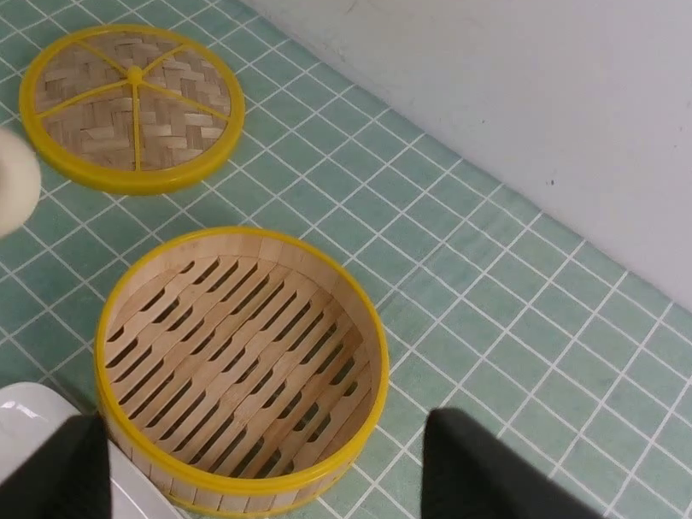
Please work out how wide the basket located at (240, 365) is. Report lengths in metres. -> 0.229 m, roughly.
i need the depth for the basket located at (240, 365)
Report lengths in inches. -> Roughly 24.2 in from the viewpoint.
